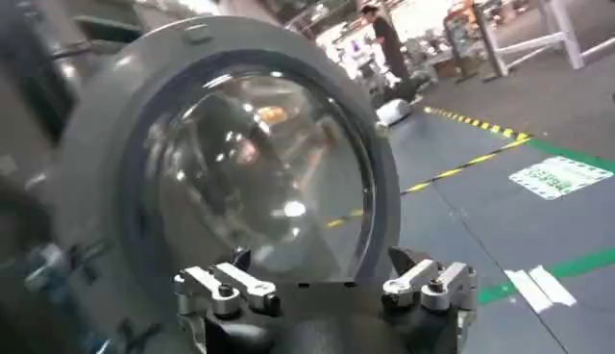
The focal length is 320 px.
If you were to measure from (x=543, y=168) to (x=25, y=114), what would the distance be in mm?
1665

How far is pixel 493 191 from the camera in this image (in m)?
1.363

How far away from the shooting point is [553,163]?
134.7 cm

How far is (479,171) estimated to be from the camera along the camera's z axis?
1645 millimetres

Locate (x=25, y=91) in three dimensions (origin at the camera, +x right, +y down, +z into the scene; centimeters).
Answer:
(-38.9, -11.9, 43.7)

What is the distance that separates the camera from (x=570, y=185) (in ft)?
3.707

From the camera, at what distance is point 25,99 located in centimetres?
43.2

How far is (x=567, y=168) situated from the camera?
1.247 m

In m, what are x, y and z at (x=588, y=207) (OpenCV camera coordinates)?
(0.871, 0.092, 0.969)

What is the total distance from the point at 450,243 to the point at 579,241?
373 mm

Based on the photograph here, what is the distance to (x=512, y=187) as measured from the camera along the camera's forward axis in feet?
4.344

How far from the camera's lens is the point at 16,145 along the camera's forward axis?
15.79 inches

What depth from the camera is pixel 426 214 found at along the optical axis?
1484 millimetres

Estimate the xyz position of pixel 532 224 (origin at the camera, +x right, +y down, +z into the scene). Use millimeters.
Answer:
(740, 153, 1024)

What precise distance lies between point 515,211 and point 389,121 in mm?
3806
